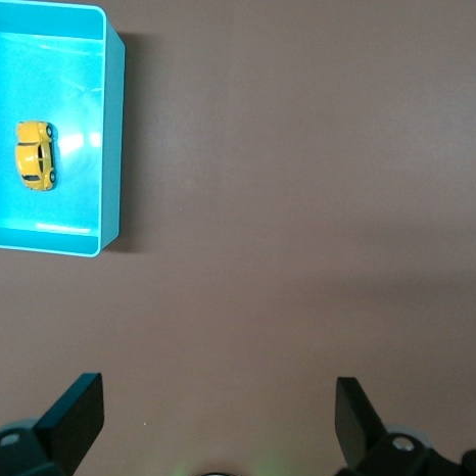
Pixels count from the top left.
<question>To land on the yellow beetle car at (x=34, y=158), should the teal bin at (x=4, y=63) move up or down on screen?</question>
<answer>down</answer>
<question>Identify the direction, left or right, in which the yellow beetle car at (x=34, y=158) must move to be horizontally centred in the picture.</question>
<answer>right</answer>
